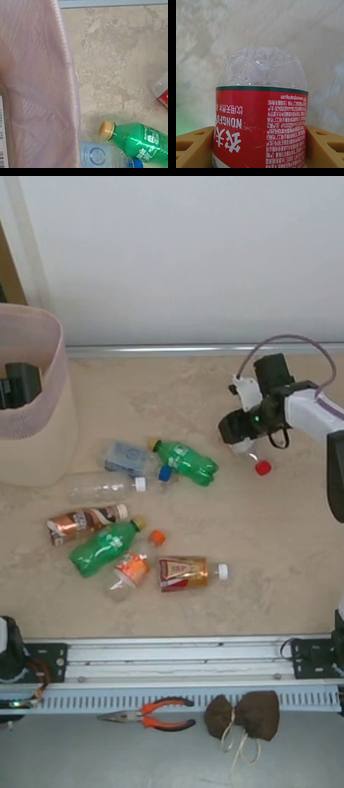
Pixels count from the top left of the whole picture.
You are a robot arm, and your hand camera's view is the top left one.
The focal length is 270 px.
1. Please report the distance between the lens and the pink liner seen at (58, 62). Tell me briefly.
The depth of the pink liner seen at (58, 62) is 17.0 cm.
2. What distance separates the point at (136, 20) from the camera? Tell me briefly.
The distance between the lens and the point at (136, 20) is 66.4 cm.
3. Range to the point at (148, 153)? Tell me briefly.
The estimated depth of the point at (148, 153) from the camera is 44.4 cm.
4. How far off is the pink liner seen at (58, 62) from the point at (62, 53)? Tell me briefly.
The distance from the point at (62, 53) to the pink liner seen at (58, 62) is 0.7 cm.
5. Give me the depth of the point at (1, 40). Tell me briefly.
The camera sees the point at (1, 40) at a depth of 27.1 cm.
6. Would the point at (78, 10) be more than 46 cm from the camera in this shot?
Yes
